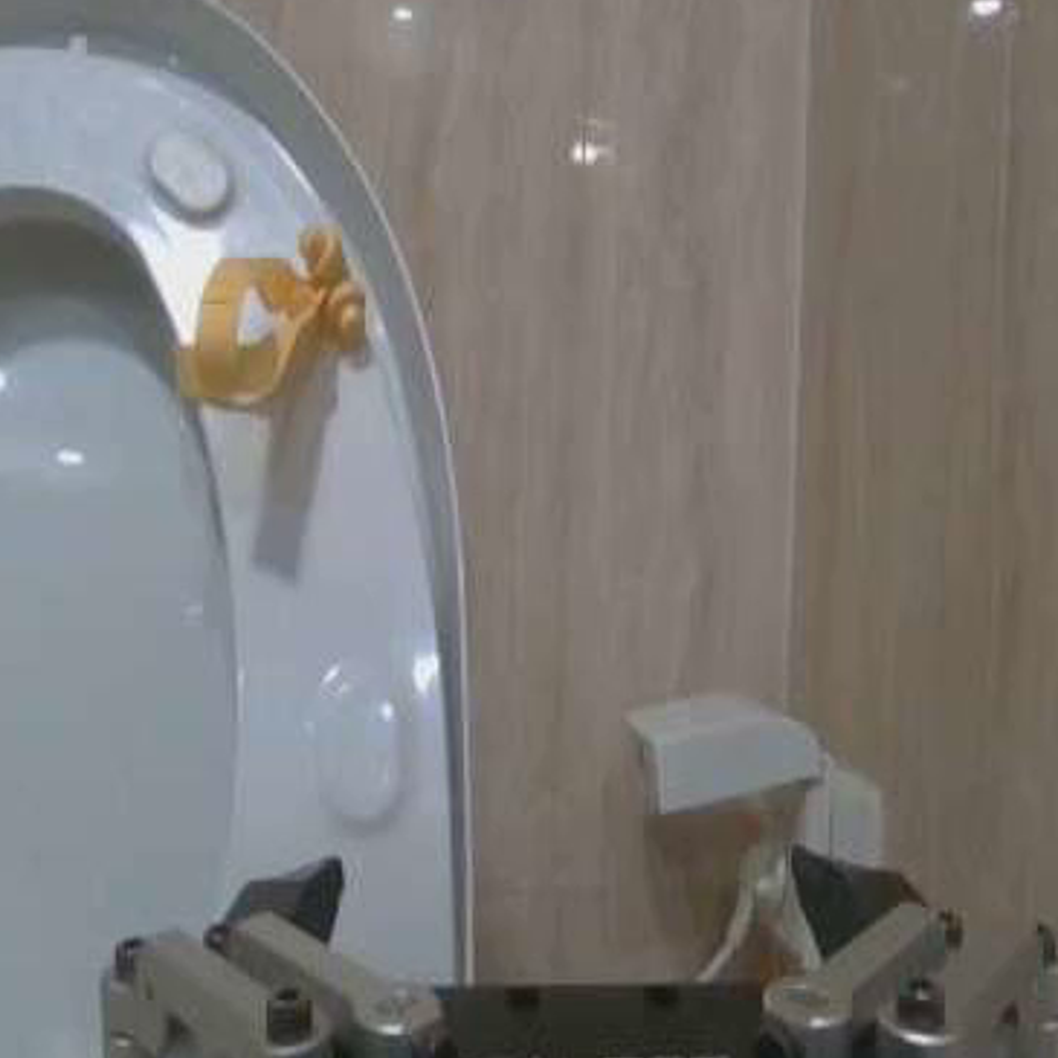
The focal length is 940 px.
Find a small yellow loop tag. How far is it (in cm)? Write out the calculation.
Position in the image: (317, 305)
Opposite edges: (177, 357), (357, 285)
Apparent size = √((357 - 177)² + (357 - 285)²) = 194 px
True size ≈ 7.3 cm
Distance from the camera = focal length · true size / apparent size = 940 · 7.3 / 194 = 35.4 cm
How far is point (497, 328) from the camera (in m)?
0.693
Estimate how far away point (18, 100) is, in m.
0.405
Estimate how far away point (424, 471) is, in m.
0.386
